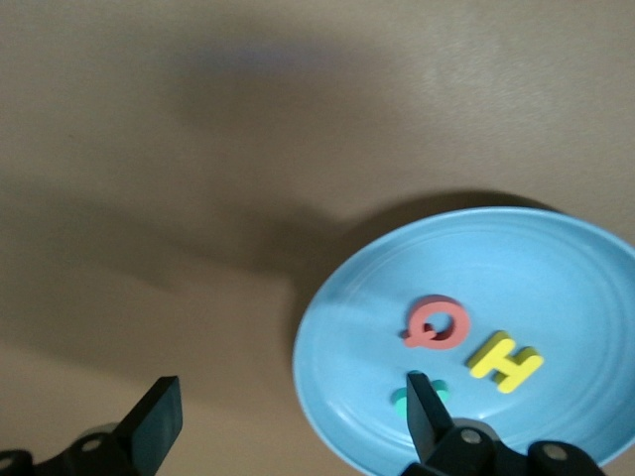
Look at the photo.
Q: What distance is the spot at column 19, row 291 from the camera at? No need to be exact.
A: roughly 242 mm
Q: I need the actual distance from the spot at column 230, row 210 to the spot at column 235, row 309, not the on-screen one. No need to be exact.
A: roughly 63 mm
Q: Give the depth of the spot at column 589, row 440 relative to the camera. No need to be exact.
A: roughly 222 mm
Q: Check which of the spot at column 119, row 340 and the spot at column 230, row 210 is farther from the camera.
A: the spot at column 119, row 340
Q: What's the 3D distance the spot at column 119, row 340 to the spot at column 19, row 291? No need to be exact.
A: roughly 69 mm
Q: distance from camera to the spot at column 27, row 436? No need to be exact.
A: roughly 297 mm
